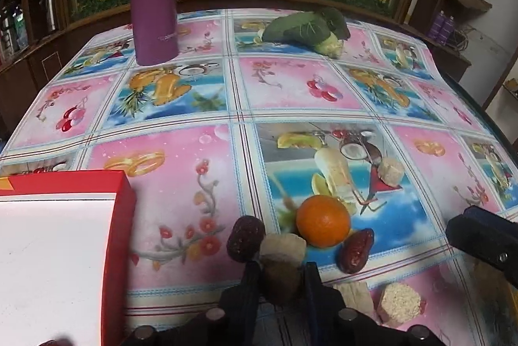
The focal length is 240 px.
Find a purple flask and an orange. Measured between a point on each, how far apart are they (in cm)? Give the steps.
Purple flask: at (150, 20), depth ≈ 19.4 cm
Orange: at (323, 221), depth ≈ 12.6 cm
Gap across the image ≈ 29.6 cm
Depth gap = 19.4 - 12.6 = 6.8 cm
Total distance = √(gap across the image² + depth gap²) = √(29.6² + 6.8²) = 30.4 cm
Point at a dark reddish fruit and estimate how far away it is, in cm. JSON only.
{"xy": [352, 258], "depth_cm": 12.9}
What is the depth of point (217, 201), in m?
0.150
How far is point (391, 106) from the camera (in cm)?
26.0
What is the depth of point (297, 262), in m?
0.118
